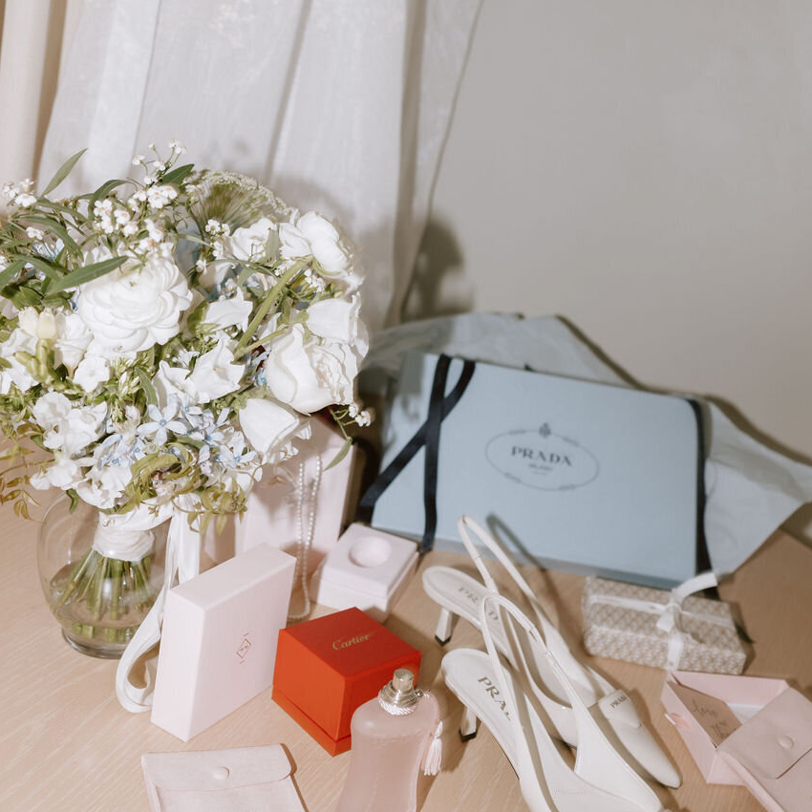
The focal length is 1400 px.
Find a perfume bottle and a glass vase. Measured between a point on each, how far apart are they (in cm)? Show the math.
Perfume bottle: at (389, 758), depth ≈ 87.8 cm
Glass vase: at (98, 575), depth ≈ 98.6 cm
Gap in the image plane ≈ 22.6 cm
Depth gap = 98.6 − 87.8 = 10.8 cm
Total distance = √(gap in the image plane² + depth gap²) = √(22.6² + 10.8²) = 25.0 cm
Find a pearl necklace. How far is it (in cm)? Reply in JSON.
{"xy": [306, 528], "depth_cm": 109.7}
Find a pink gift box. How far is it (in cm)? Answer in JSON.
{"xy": [221, 639], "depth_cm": 93.4}
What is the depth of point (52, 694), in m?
0.96
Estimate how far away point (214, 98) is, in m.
1.19
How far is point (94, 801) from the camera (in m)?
0.89
